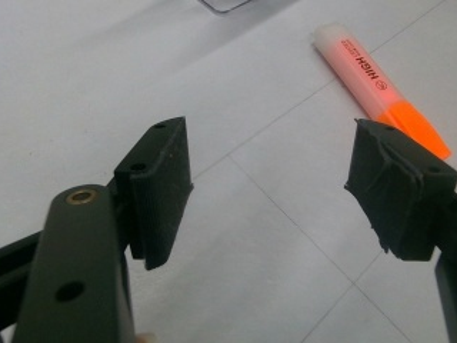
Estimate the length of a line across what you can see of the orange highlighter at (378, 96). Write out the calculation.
Real size ≈ 2.3 cm
Endpoints: (364, 109), (392, 84)
Size in pixels = sqrt((392 - 364)^2 + (109 - 84)^2) = 38 px
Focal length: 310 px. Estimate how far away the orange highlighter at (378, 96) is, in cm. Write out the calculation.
Distance from the camera = focal length * real size / size in pixels = 310 * 2.3 / 38 = 18.8 cm
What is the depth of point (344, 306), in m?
0.140
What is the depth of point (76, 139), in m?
0.173
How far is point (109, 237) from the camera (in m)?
0.062
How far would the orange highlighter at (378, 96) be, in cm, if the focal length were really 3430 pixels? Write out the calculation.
Distance from the camera = focal length * real size / size in pixels = 3430 * 2.3 / 38 = 207.6 cm
